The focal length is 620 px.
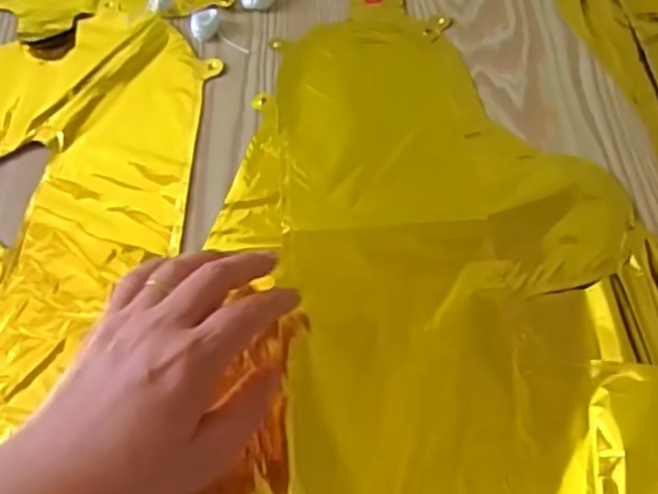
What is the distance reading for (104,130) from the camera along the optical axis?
1.414 feet

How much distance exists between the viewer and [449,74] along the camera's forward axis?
43.6 centimetres

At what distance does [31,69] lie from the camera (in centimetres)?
46.3

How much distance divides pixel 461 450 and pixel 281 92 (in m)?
0.263

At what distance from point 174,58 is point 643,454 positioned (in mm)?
391

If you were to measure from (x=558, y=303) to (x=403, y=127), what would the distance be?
15.3cm

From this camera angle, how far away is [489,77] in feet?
1.428

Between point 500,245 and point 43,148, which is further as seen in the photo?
point 43,148

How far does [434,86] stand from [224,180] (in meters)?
0.160

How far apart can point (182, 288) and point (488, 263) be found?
0.178 meters

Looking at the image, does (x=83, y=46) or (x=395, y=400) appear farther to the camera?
(x=83, y=46)

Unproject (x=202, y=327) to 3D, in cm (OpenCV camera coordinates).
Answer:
(-5.8, 3.6, 28.9)

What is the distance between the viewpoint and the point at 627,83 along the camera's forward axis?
0.425m

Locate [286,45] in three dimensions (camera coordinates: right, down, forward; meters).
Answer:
(-0.031, -0.149, 0.457)

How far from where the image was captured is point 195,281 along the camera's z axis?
30.4 centimetres

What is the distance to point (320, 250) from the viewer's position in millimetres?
377

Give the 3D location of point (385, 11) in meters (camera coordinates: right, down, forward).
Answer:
(0.043, -0.180, 0.471)

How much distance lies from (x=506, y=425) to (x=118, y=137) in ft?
1.002

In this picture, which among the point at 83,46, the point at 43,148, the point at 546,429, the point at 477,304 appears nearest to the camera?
the point at 546,429

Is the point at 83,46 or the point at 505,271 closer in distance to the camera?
the point at 505,271

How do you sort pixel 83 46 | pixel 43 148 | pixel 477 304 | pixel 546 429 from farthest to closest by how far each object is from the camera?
pixel 83 46
pixel 43 148
pixel 477 304
pixel 546 429

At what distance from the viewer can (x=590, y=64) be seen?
0.436 m

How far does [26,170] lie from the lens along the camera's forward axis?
42.0cm
